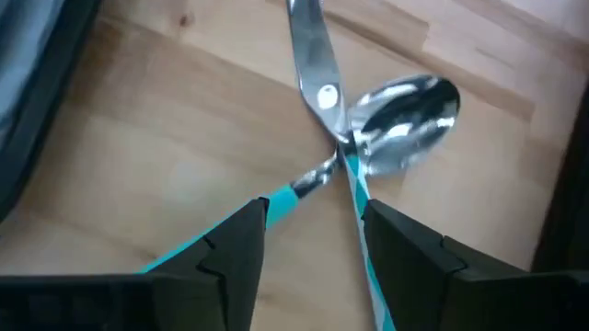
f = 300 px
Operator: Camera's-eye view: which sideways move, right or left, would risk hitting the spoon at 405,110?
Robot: right
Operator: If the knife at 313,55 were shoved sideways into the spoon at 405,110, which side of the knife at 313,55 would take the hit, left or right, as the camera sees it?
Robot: right
